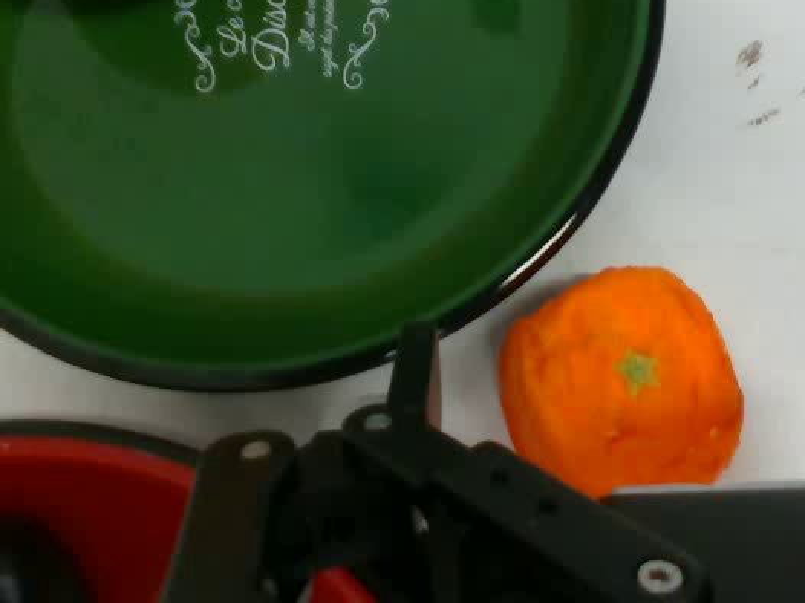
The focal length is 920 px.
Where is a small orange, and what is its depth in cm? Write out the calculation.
Pixel: (620, 381)
Endpoints: (499, 395), (732, 366)
Span in the image = √((732 − 499)² + (395 − 366)²) = 235 px
Real span ≈ 5.5 cm
Depth = focal length × real span ÷ span in the image = 920 × 5.5 ÷ 235 = 21.5 cm
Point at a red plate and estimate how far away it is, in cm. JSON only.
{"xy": [60, 513], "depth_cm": 22.8}
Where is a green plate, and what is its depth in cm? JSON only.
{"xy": [384, 175], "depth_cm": 26.4}
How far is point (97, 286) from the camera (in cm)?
24.5
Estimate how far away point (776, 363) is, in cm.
25.3
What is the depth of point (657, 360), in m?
0.206
